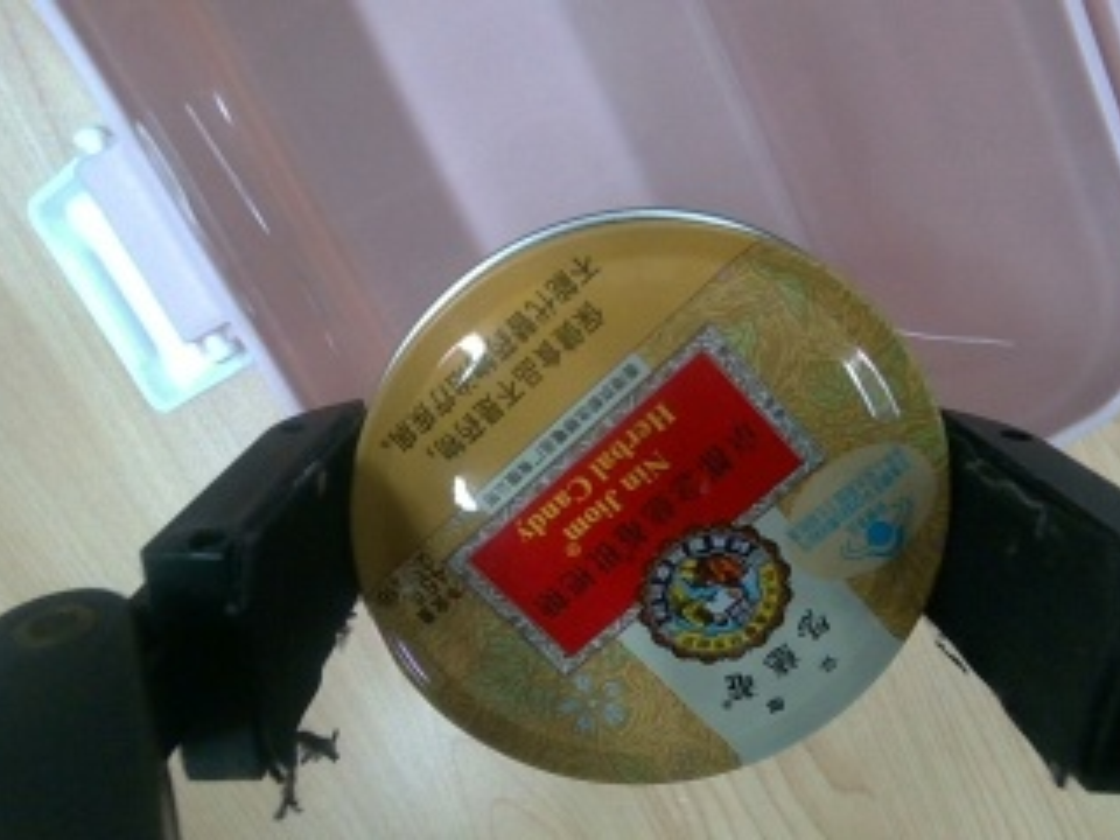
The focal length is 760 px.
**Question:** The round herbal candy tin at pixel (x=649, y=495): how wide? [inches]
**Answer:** 2.6 inches

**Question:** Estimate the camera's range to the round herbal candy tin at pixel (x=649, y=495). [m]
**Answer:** Estimated at 0.081 meters.

